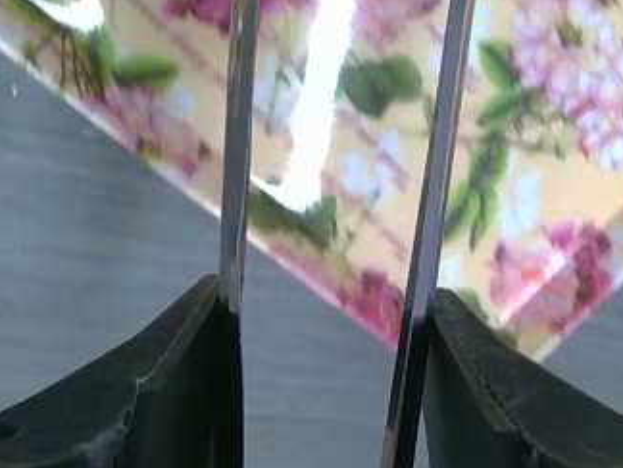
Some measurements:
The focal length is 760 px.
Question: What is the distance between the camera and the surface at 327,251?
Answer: ~23.4 cm

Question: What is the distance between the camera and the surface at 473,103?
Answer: ~22.4 cm

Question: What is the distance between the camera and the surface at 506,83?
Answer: ~22.3 cm

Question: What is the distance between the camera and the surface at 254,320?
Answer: ~24.5 cm

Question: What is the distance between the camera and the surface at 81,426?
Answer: ~7.8 cm

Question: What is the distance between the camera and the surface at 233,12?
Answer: ~19.4 cm

